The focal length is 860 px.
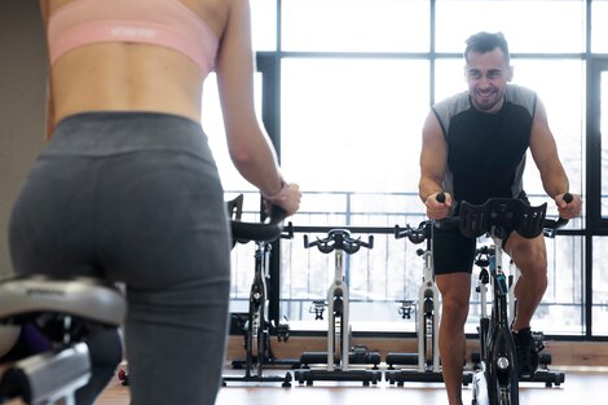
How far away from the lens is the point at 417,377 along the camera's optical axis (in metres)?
5.62

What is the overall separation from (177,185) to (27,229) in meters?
0.21

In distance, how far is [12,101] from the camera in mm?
6958

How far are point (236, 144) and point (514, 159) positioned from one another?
2.15m

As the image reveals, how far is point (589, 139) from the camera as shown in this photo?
21.6 ft

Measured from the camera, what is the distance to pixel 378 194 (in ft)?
26.9

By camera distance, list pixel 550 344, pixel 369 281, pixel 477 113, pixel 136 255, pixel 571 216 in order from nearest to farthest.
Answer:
1. pixel 136 255
2. pixel 571 216
3. pixel 477 113
4. pixel 550 344
5. pixel 369 281

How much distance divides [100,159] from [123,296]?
19 cm

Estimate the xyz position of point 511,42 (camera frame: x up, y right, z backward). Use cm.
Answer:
(126, 163, -666)

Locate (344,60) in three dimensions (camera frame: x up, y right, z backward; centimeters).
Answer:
(114, 33, -685)

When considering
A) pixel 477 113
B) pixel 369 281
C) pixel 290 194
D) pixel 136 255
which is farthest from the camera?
pixel 369 281

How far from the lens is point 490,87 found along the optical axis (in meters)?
3.26

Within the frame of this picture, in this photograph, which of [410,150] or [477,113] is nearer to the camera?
[477,113]

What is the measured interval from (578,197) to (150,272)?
186 cm

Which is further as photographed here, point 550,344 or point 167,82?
point 550,344

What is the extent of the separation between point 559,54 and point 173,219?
19.6 feet

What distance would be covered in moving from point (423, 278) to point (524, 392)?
99 centimetres

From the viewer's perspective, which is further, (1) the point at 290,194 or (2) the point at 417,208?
(2) the point at 417,208

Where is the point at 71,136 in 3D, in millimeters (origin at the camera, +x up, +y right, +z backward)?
(92, -324, -1214)

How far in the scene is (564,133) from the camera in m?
6.77

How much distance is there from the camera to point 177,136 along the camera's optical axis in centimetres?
123

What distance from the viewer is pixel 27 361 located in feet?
3.17

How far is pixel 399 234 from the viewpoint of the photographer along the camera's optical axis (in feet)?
18.7
